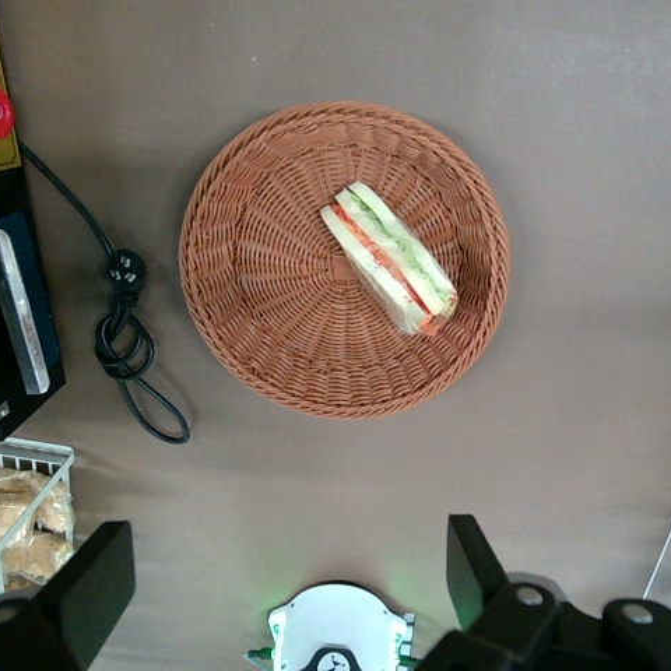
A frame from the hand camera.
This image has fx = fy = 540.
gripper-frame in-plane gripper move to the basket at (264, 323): Left by 8.7 centimeters, then up by 0.7 centimeters.
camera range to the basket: 54.8 centimeters.
